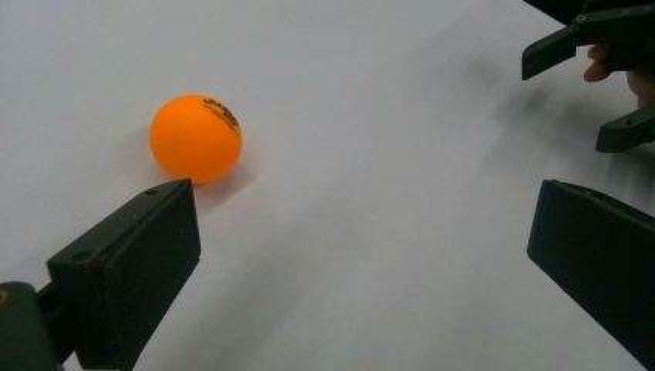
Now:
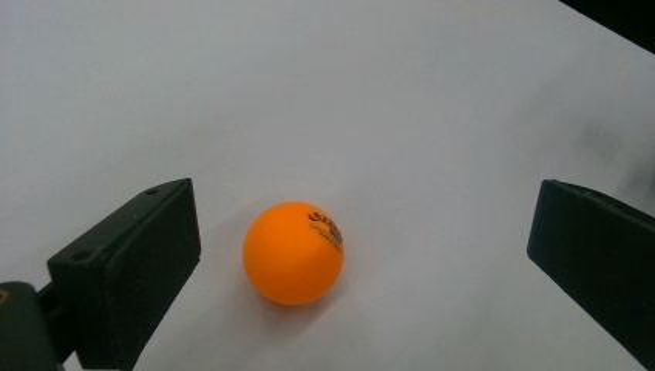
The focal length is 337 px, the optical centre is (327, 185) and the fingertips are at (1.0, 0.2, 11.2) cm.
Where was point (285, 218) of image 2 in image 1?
[182, 104]
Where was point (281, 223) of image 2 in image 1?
[179, 107]
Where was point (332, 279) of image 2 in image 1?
[230, 156]
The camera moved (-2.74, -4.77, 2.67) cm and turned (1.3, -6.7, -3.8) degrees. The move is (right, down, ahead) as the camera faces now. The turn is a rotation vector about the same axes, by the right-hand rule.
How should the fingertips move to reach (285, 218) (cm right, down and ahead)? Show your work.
Same point in image 1: (182, 104)
Lens distortion: small
With the camera's turn undone = (182, 104) rotated by (-1.3, 6.7, 3.8) degrees = (232, 107)
Shift in y = 107 - 218 = -111 px
Pixels from centre = 107 - 185 = -78 px
Depth = (focal length × move down - pixels from centre × move ahead) / shift = (337 × (-4.77) - (-78) × 2.67) / (-111) = (-1607.49 - (-208.26)) / (-111) = -1399.23 / (-111) = 12.6 cm
Right of the camera = (x - centre x) × depth / focal length = (285 - 327) × 12.6 / 337 = -1.6 cm
Down from the camera = (y - centre y) × depth / focal length = (218 - 185) × 12.6 / 337 = 1.2 cm
Offset = (right, down, depth) - fingertips = (-1.6, 1.2, 12.6) - (1.0, 0.2, 11.2) = (-2.6, 1.0, 1.4) cm
Between the fingers? maybe
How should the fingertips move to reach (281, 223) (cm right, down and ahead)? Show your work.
Same point in image 1: (179, 107)
Lens distortion: small
With the camera's turn undone = (179, 107) rotated by (-1.3, 6.7, 3.8) degrees = (229, 110)
Shift in y = 110 - 223 = -113 px
Pixels from centre = 110 - 185 = -75 px
Depth = (focal length × move down - pixels from centre × move ahead) / shift = (337 × (-4.77) - (-75) × 2.67) / (-113) = (-1607.49 - (-200.25)) / (-113) = -1407.24 / (-113) = 12.5 cm
Right of the camera = (x - centre x) × depth / focal length = (281 - 327) × 12.5 / 337 = -1.7 cm
Down from the camera = (y - centre y) × depth / focal length = (223 - 185) × 12.5 / 337 = 1.4 cm
Offset = (right, down, depth) - fingertips = (-1.7, 1.4, 12.5) - (1.0, 0.2, 11.2) = (-2.7, 1.2, 1.3) cm
Between the fingers? maybe
